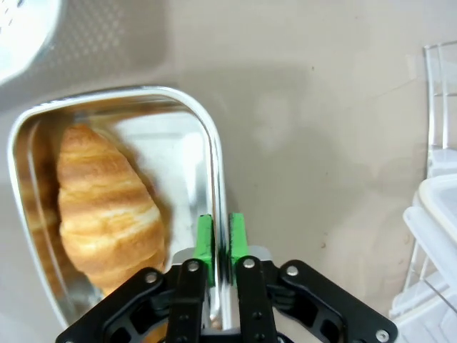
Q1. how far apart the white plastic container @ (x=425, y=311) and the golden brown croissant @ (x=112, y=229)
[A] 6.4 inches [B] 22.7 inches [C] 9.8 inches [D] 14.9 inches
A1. [C] 9.8 inches

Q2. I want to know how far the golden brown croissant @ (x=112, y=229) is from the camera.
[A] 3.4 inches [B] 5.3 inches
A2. [B] 5.3 inches

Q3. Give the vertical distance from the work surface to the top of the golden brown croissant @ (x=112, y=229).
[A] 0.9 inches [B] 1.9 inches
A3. [B] 1.9 inches

